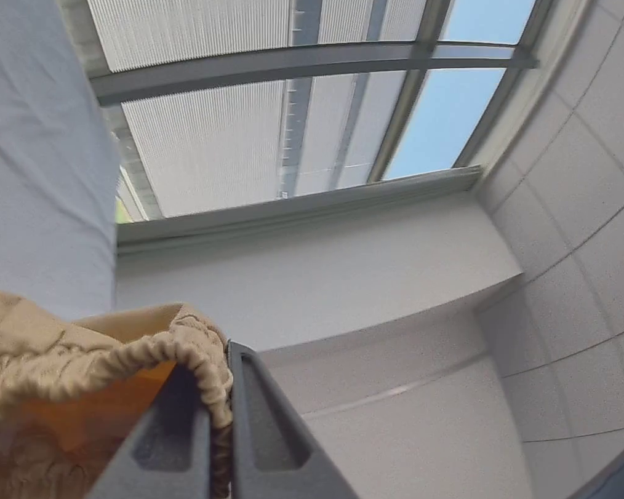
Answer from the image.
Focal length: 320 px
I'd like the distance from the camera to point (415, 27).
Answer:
1.42 m
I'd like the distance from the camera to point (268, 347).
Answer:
1.84 m
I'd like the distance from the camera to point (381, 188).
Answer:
2.24 m
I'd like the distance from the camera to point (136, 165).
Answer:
1.42 m
